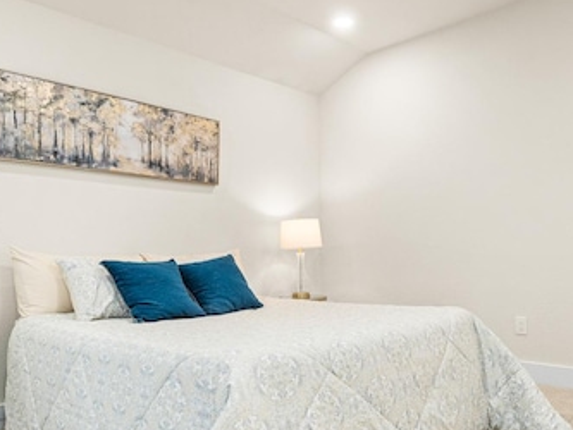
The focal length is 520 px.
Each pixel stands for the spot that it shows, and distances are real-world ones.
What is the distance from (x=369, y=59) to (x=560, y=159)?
1.82 metres

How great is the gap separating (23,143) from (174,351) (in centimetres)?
192

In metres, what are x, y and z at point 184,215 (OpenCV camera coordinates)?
(-0.69, 0.02, 3.71)

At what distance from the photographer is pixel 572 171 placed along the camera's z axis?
10.5 ft

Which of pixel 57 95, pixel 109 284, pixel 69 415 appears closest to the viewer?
pixel 69 415

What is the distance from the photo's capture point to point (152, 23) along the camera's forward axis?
3.52m

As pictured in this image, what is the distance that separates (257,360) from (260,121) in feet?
10.1

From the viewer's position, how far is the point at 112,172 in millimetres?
3357

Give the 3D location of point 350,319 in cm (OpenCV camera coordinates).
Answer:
(28, 45, 218)

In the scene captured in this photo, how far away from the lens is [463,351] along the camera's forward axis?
2.19 meters

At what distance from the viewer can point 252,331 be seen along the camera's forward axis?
1.99 metres

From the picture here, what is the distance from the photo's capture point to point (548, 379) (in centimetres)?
318

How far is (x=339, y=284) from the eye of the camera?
4469 millimetres

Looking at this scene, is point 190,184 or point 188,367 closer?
point 188,367

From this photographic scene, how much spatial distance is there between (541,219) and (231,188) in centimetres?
222

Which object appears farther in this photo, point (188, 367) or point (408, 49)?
point (408, 49)

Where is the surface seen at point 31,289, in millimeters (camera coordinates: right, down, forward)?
(-1271, 390, 2711)

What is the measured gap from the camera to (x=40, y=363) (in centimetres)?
227

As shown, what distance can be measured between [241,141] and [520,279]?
229cm

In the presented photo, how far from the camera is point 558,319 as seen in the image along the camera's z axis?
125 inches

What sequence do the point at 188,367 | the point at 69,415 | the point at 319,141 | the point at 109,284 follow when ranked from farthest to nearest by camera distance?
the point at 319,141, the point at 109,284, the point at 69,415, the point at 188,367

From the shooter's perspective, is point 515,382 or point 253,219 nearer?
point 515,382

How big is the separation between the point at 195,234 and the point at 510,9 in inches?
105
